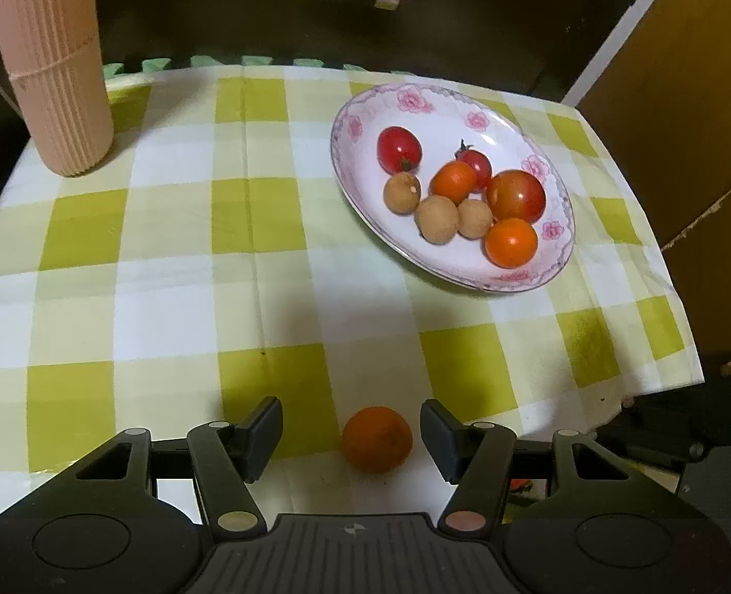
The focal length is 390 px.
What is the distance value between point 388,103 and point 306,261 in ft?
0.471

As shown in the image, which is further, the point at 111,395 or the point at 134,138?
the point at 134,138

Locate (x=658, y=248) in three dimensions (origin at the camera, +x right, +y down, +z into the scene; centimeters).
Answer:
(31.9, -5.7, 33.0)

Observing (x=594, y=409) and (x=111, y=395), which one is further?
(x=594, y=409)

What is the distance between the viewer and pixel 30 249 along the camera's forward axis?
0.550 ft

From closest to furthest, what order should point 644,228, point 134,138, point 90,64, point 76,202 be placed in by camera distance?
point 90,64, point 76,202, point 134,138, point 644,228

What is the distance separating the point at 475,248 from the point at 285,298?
127 mm

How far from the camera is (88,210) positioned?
0.191 metres

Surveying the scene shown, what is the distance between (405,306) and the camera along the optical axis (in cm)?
22.5

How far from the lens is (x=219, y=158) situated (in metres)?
0.233

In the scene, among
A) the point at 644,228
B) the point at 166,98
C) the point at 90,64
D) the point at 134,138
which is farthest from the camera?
the point at 644,228

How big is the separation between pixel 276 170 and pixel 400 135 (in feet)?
0.278

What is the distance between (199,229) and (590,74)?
99.4 cm

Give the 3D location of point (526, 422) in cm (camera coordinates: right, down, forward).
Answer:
(10.0, 7.6, 21.4)

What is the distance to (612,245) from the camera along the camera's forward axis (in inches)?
12.06

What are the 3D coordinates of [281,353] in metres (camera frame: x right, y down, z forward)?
(-0.043, 0.028, 0.192)

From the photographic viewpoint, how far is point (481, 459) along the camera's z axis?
0.083 m

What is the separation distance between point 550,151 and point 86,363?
414mm

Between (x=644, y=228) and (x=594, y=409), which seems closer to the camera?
(x=594, y=409)

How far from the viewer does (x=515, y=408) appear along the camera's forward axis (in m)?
0.216

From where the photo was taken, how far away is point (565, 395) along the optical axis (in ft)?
0.753

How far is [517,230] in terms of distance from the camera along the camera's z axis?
0.225 metres

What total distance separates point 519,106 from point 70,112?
0.396m
